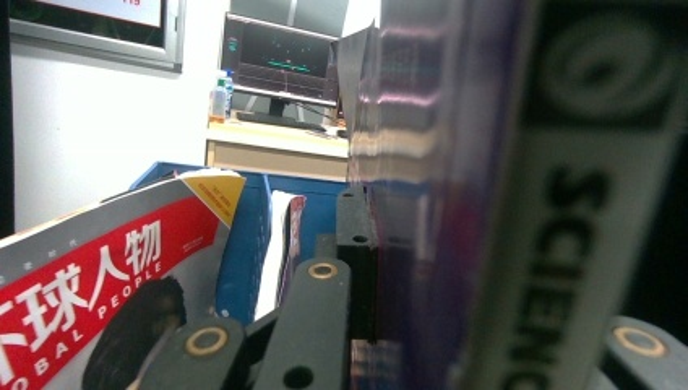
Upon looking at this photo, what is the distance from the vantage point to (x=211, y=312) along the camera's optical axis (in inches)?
12.57

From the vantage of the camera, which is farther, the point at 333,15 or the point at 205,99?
the point at 333,15

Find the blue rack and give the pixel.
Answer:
(245, 244)

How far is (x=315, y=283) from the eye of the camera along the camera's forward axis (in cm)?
7.4

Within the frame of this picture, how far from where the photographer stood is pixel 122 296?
196 millimetres

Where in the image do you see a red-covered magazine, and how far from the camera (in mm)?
(104,277), 181 mm

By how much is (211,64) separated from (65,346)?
51.82 inches

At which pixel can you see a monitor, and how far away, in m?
(279,60), 1.735 m

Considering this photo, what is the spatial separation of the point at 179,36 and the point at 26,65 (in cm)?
48.5

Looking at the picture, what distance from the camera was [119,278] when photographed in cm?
19.2

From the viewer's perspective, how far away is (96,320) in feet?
0.58

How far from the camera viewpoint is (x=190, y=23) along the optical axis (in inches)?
48.50

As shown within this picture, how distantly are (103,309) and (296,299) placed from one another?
16.6 cm

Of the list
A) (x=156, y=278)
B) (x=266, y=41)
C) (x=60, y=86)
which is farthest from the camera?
(x=266, y=41)

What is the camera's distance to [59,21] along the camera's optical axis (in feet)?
3.73

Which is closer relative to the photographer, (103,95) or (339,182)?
(339,182)

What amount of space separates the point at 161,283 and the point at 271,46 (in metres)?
1.68

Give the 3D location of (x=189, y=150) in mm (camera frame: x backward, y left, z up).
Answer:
(-1359, 601, 170)

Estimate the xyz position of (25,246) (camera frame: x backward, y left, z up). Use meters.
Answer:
(-0.136, 0.124, -0.020)

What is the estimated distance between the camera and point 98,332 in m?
0.18
